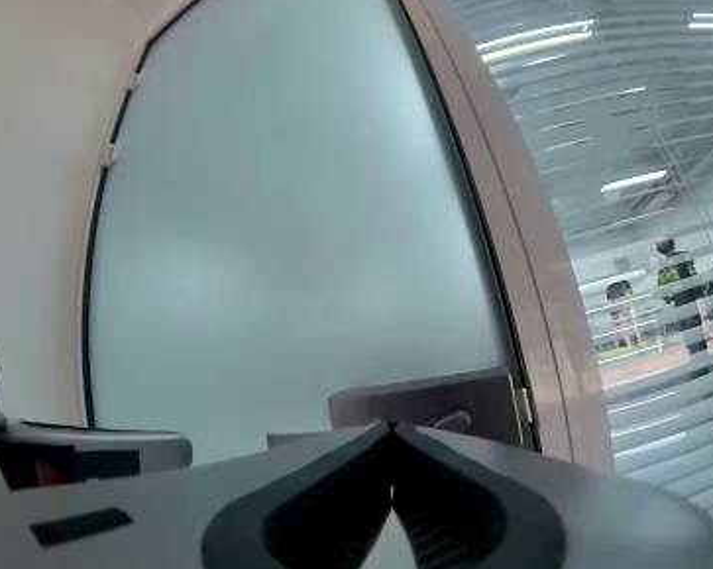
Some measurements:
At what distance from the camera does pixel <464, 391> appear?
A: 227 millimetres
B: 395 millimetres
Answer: A
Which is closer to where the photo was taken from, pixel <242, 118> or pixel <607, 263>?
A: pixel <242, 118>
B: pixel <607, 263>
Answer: B
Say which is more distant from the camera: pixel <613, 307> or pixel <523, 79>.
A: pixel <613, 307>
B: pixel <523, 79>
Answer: B
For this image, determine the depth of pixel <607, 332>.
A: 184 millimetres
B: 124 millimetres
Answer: A
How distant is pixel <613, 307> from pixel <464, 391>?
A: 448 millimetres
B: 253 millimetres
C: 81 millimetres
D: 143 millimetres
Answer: D
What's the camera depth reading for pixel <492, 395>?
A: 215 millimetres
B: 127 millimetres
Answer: A
